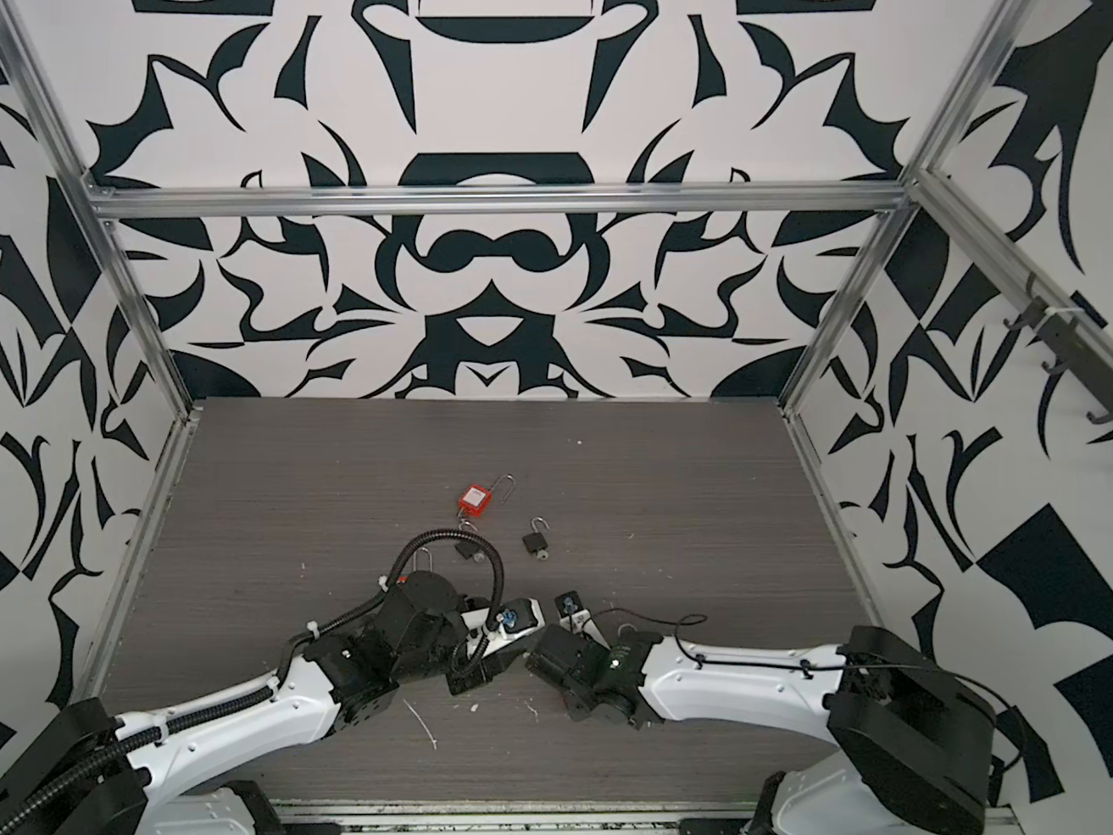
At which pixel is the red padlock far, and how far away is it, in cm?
(473, 500), 107.7 cm
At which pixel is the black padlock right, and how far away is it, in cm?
(536, 542), 104.4 cm
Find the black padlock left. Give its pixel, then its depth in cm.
(470, 547), 103.3 cm
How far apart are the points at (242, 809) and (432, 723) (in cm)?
27.9
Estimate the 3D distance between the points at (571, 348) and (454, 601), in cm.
70.6
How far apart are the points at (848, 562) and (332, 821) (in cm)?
88.9
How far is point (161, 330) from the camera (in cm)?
116.3
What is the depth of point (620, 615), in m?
0.805
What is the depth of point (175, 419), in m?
1.287
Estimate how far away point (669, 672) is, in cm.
58.8
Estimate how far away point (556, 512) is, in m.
1.065
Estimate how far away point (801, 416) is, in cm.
128.8
